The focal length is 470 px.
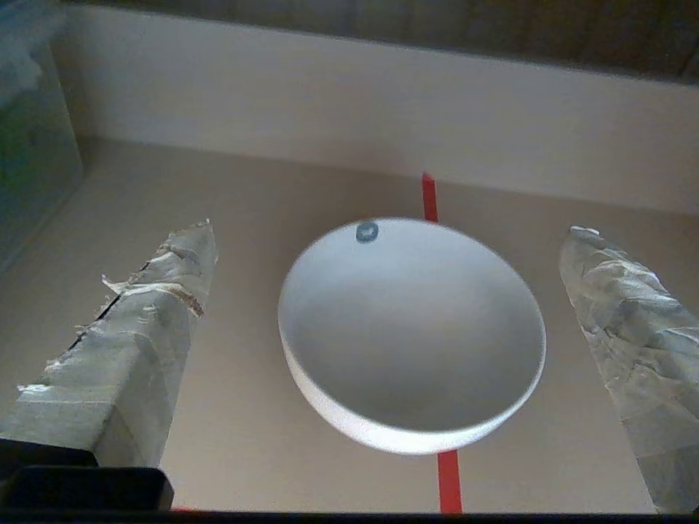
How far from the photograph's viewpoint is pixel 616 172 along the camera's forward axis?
354 millimetres

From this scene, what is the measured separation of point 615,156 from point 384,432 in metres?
0.29

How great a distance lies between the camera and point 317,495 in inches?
7.92

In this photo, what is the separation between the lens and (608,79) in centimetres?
31.3

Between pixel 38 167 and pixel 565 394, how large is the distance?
1.111ft

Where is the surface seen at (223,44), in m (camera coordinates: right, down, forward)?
(-0.087, -0.151, 0.329)

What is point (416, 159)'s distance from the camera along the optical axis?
36.6 cm

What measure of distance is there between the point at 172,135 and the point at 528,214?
0.28 metres

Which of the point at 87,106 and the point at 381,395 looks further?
the point at 87,106

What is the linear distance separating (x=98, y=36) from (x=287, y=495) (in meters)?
0.32

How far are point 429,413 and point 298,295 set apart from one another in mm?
82

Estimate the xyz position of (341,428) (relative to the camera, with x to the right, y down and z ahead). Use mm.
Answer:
(-3, 64, 179)

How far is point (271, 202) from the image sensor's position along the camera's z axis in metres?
0.33

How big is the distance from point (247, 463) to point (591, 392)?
0.594 feet

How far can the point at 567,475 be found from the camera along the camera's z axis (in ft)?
0.72

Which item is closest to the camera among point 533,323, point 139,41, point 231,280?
point 533,323

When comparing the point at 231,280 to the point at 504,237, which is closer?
the point at 231,280

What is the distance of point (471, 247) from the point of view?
241mm

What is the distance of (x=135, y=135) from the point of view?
0.37 meters

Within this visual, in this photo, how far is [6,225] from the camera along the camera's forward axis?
27.1cm

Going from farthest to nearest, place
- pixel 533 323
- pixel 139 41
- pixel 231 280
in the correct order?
pixel 139 41 > pixel 231 280 > pixel 533 323

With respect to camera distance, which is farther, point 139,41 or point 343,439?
point 139,41

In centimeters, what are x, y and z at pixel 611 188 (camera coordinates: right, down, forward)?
(20.0, -5.6, 36.2)
